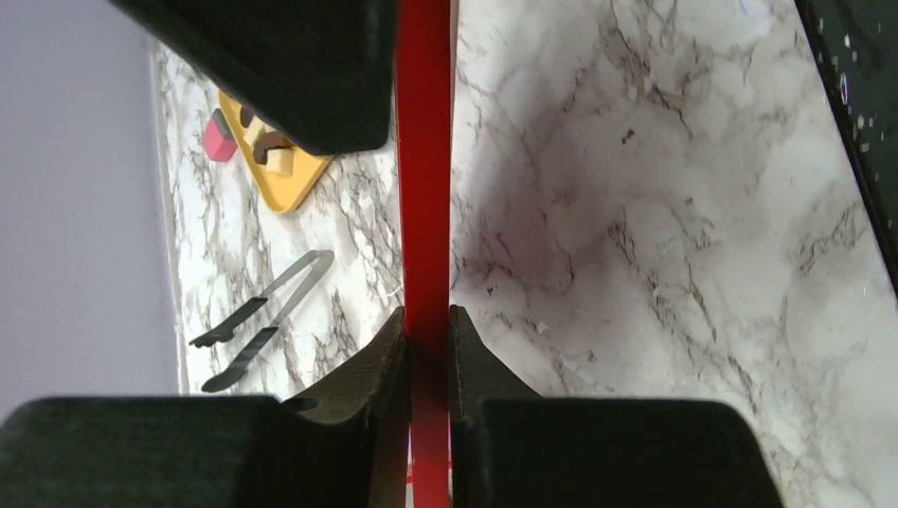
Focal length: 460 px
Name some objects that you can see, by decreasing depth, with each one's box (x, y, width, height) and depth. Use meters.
- pink block: [202, 109, 35, 53]; 0.529 m
- yellow tray: [218, 91, 113, 123]; 0.477 m
- black tray: [110, 0, 287, 156]; 0.058 m

